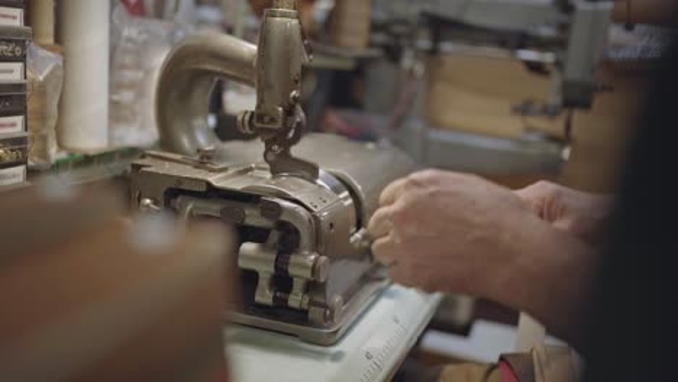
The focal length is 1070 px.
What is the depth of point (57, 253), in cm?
87.5
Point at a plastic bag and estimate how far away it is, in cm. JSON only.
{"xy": [44, 104], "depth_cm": 152.3}
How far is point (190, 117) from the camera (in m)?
1.63
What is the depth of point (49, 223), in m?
0.88
